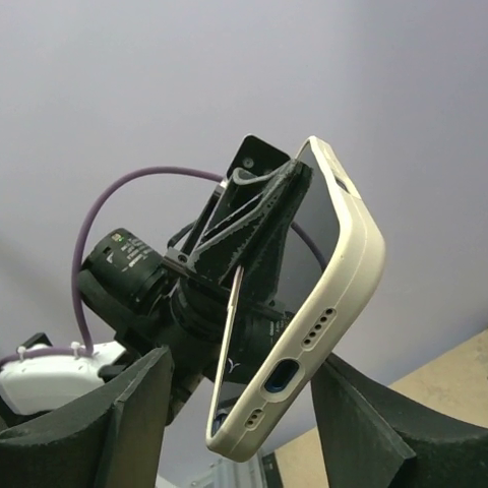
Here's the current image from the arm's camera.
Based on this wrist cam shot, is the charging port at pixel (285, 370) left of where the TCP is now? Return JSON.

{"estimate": false}

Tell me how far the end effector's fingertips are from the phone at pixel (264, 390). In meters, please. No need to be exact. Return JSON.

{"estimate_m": 0.05}

